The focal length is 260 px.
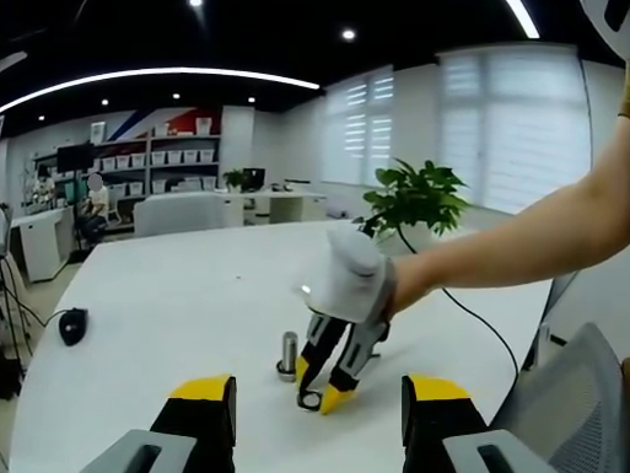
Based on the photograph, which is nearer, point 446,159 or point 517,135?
point 517,135

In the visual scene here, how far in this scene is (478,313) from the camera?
1.617 feet

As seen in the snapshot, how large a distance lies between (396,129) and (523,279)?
319.8 centimetres

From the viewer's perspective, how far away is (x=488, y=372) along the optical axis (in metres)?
0.301

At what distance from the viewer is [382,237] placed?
95.1cm

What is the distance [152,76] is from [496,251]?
5.016 meters

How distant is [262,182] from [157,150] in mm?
2185

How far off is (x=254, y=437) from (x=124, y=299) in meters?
0.443

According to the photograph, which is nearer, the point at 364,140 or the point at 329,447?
the point at 329,447

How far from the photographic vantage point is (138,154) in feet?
11.549

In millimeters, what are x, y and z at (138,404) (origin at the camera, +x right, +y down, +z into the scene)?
(-215, 195, 209)

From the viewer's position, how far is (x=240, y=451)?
18.4cm

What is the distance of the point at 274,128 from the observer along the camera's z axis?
514.3 centimetres

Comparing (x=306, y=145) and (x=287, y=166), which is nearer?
(x=306, y=145)

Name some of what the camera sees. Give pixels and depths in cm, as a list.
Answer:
- washer (308, 398): 26.8 cm
- bolt (287, 355): 29.4 cm

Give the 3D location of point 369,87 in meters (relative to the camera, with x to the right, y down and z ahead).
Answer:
(0.778, -2.180, 3.292)

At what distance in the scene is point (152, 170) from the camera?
373.9 cm

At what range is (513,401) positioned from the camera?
0.233 meters
